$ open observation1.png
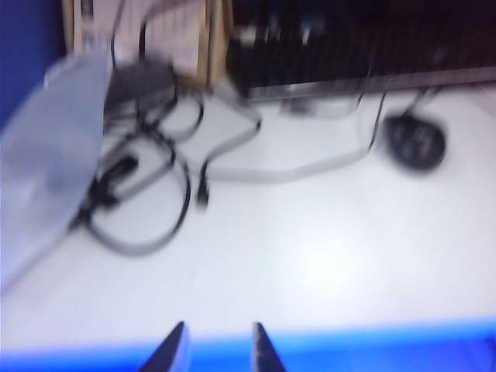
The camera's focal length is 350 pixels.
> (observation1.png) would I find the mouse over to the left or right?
right
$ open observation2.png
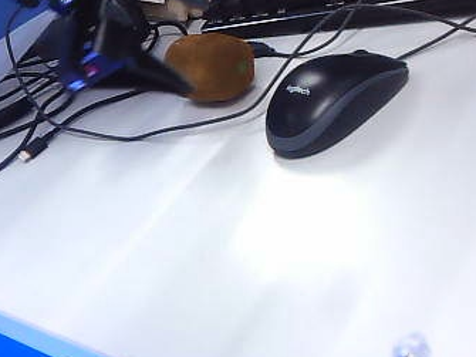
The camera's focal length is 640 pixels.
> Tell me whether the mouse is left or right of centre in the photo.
right
